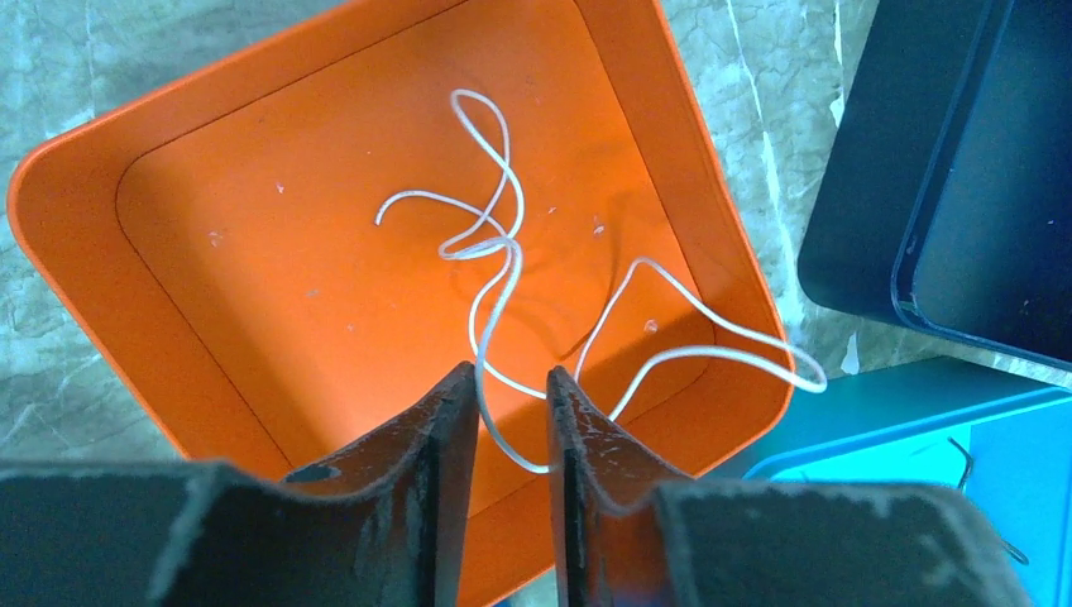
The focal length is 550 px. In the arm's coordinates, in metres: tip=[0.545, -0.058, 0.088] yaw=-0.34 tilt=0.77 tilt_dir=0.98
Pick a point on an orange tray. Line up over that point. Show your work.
Orange tray: pixel (269, 312)
Spot straight below the gripper: (475, 322)
Gap right in the image ≈ -0.077 m
Gap up in the image ≈ 0.006 m
Image right, in the arm's axes = (cos(yaw), sin(yaw)) = (cos(-0.34), sin(-0.34)) = (0.943, -0.333)
Image up, in the arm's axes = (-sin(yaw), cos(yaw)) = (0.333, 0.943)
Move = gap right × image right + gap up × image up = -0.077 × (0.943, -0.333) + 0.006 × (0.333, 0.943) = (-0.071, 0.031) m
New position = tip + move = (0.545, -0.058) + (-0.071, 0.031) = (0.474, -0.027) m
Length of the move = √((-0.071)² + 0.031²) = 0.077 m
Already lined up (within 0.02 m)? 0.077 ≥ 0.02, so no
